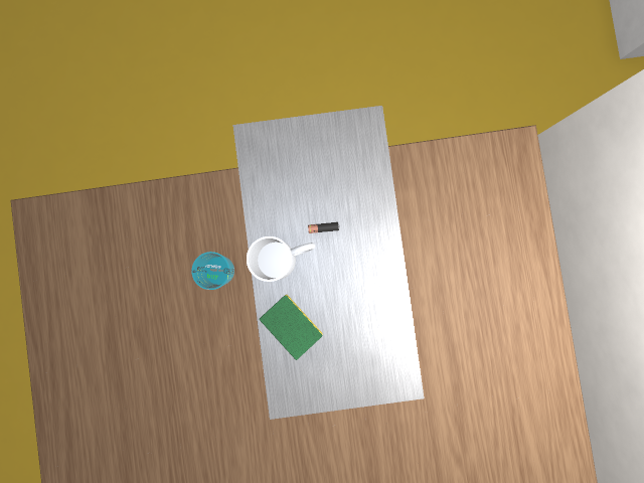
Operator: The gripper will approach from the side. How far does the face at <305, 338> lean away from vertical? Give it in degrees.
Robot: 90 deg
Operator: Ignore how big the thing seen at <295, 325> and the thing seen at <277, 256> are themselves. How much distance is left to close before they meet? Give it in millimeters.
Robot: 26 millimeters
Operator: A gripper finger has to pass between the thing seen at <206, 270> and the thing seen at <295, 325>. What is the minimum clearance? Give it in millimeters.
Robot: 76 millimeters
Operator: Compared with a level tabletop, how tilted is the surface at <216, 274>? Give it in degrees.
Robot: 0 deg
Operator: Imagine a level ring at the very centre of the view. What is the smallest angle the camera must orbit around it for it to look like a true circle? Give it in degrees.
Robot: 3 deg
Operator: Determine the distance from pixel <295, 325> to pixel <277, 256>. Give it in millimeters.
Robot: 117 millimeters
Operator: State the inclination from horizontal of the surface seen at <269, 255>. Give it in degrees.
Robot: 0 deg
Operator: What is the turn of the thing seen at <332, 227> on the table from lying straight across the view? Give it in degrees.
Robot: 6 deg
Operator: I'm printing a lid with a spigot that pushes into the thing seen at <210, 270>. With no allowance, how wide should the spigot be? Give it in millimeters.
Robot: 54 millimeters
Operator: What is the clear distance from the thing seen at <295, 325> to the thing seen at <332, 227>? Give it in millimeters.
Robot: 106 millimeters
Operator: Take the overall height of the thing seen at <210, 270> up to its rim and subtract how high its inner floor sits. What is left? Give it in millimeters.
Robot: 59 millimeters
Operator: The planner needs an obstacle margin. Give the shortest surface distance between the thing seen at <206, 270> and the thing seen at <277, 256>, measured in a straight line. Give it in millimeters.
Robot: 33 millimeters
